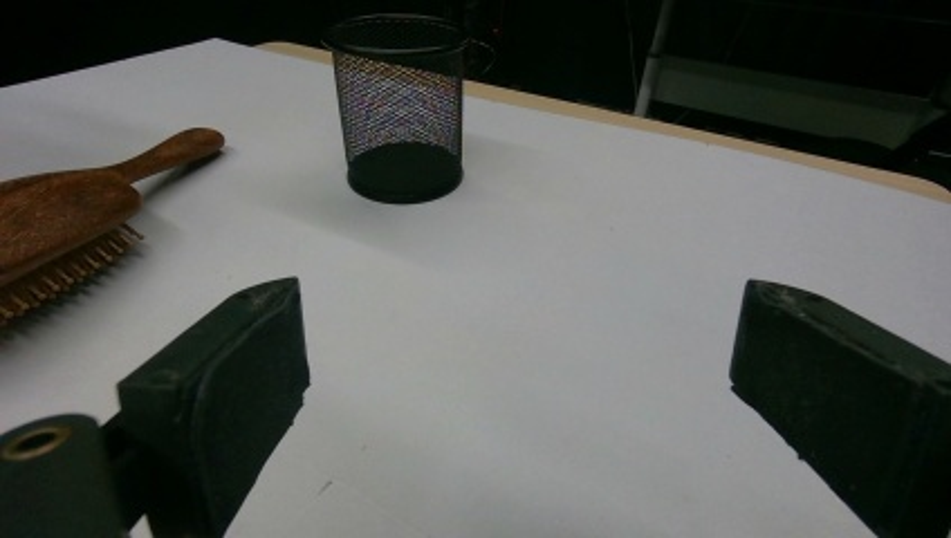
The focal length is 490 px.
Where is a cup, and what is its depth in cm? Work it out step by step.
Pixel: (402, 106)
Edge pixels: (339, 108), (460, 108)
Size in the image = 460 - 339 = 121 px
True size ≈ 7.5 cm
Distance = focal length * true size / size in the image = 490 * 7.5 / 121 = 30.4 cm
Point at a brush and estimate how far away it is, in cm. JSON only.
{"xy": [68, 211], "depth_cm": 23.5}
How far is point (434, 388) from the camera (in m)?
0.211
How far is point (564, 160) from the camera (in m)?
0.383
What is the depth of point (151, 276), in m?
0.261
